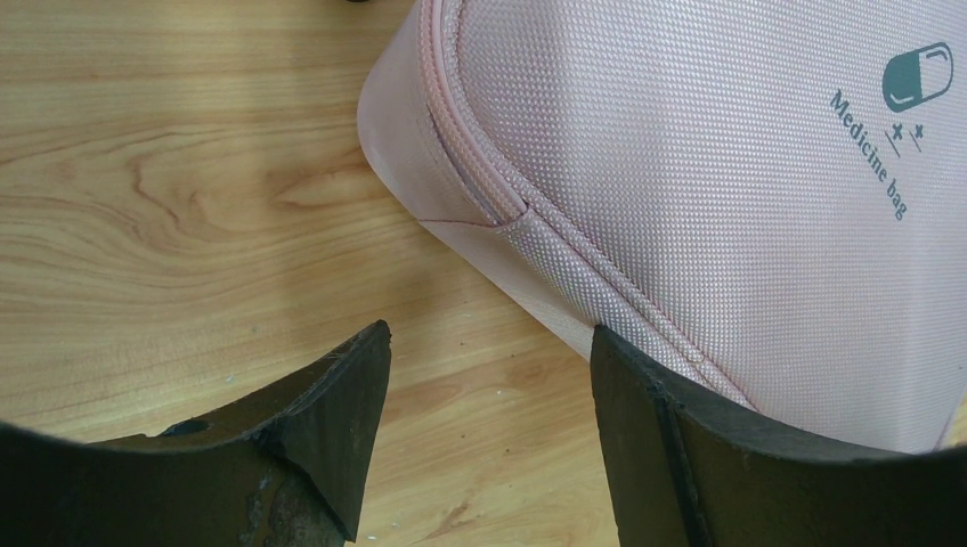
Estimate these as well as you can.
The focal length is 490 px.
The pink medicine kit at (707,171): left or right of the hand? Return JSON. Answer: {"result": "right"}
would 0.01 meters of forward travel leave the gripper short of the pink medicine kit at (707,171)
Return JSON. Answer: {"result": true}
